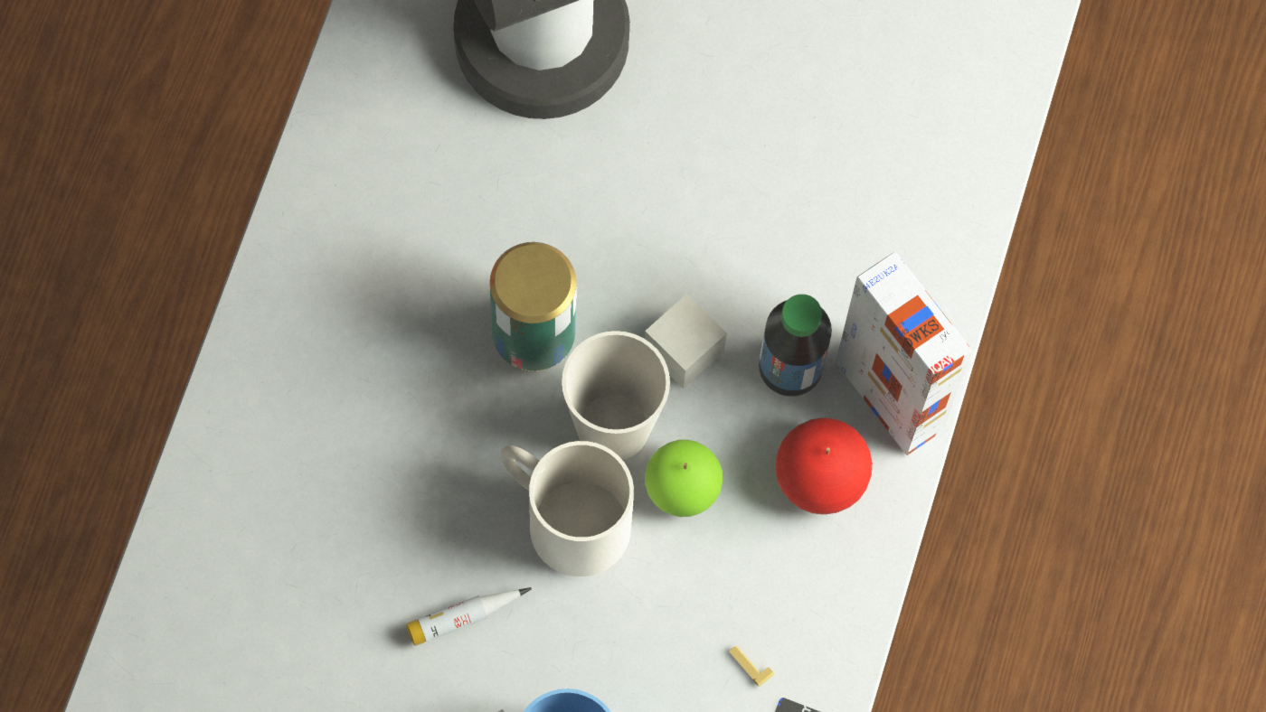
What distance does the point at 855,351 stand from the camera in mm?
2584

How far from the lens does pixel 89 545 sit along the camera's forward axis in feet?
11.679

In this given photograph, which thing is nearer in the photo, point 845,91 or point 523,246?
point 523,246

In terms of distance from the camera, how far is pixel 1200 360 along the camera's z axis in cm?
365.7

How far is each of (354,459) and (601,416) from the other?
19.7cm

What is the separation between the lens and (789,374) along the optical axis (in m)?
2.592

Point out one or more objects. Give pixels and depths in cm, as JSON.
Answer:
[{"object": "marker", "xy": [459, 615], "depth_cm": 255.9}, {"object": "box", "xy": [902, 353], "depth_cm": 247.9}]

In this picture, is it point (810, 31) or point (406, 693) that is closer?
point (406, 693)

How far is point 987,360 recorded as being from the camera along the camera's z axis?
143.73 inches

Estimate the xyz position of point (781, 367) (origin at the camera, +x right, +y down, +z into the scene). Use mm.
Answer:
(115, 9, 2583)

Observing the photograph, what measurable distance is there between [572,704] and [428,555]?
0.576 ft

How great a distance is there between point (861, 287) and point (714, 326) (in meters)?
0.177

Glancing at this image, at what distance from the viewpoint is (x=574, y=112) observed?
2710 millimetres

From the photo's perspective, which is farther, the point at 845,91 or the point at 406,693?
the point at 845,91

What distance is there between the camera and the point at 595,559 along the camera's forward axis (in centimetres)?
255.0

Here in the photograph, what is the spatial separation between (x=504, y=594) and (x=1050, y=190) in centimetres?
133.1

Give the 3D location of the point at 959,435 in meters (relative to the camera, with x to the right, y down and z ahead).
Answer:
(0.354, 0.087, 3.622)

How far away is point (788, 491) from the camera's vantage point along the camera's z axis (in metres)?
2.571
